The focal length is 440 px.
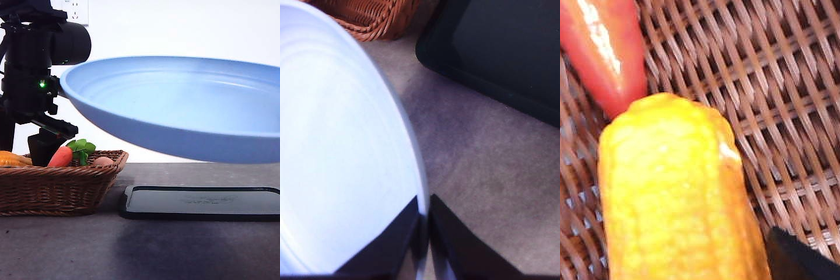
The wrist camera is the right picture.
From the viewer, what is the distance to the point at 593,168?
0.482 feet

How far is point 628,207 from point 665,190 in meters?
0.012

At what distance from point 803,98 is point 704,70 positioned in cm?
3.4

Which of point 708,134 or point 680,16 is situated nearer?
point 708,134

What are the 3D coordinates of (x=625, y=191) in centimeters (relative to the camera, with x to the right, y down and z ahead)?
(-2.0, 1.4, 11.7)

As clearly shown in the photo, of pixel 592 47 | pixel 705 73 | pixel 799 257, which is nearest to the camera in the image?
pixel 799 257

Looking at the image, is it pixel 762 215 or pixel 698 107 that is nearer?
pixel 698 107

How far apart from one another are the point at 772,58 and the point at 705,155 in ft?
0.174

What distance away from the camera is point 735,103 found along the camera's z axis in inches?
6.21

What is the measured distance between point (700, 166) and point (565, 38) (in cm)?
6.3

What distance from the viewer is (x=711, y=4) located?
0.155m

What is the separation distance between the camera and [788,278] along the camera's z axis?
0.356ft

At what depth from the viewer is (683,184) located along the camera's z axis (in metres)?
0.115

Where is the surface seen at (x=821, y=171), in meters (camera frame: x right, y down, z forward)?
(0.040, 0.010, 0.154)

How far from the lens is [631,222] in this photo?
4.60 inches

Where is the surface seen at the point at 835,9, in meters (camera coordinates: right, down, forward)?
(0.043, -0.042, 0.148)

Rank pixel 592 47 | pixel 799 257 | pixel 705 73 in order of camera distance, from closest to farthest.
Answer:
pixel 799 257
pixel 592 47
pixel 705 73

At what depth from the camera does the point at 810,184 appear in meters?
0.156

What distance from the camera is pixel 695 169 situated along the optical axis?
0.378 feet

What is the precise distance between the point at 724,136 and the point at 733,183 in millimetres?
13

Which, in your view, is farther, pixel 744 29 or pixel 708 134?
pixel 744 29

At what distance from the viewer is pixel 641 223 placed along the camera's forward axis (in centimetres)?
11.6

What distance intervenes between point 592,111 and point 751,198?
0.209ft
